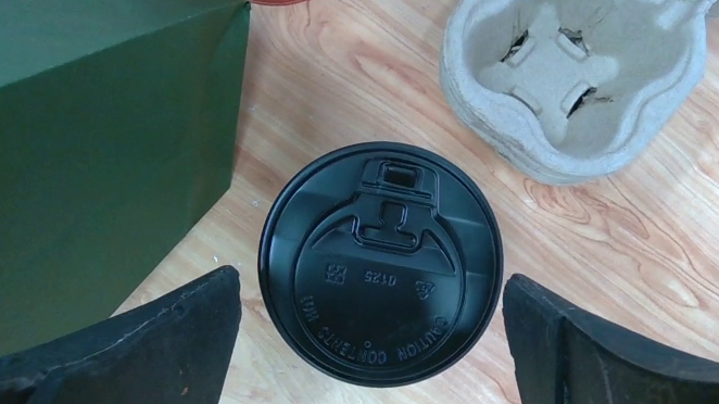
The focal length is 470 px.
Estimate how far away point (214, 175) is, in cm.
25.8
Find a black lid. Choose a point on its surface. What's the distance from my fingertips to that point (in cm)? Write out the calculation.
Where the fingertips would meet: at (370, 279), depth ≈ 14.9 cm
Black lid: at (382, 248), depth ≈ 15.7 cm
Ahead = object depth − fingertip depth = 15.7 − 14.9 = 0.8 cm
Right of the fingertips ≈ 0.4 cm
Down from the fingertips ≈ -1.0 cm
Straight-line distance = √(ahead² + right² + down²) = √(0.8² + 0.4² + (-1.0)²) = 1.3 cm
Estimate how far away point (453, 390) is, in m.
0.279
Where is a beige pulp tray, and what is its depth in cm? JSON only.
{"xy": [571, 67], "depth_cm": 24.7}
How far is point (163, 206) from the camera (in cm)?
21.3
